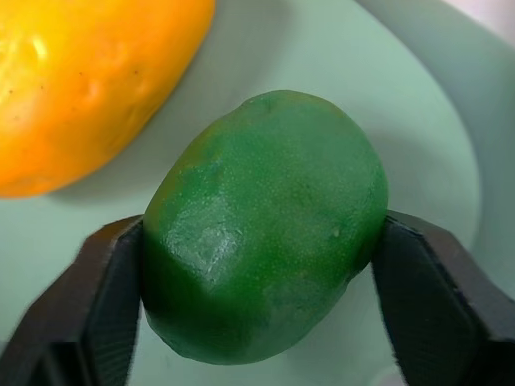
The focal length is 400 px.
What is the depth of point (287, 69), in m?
0.141
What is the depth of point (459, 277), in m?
0.065
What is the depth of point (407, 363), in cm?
7.7
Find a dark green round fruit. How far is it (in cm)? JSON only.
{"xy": [264, 218], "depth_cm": 7.6}
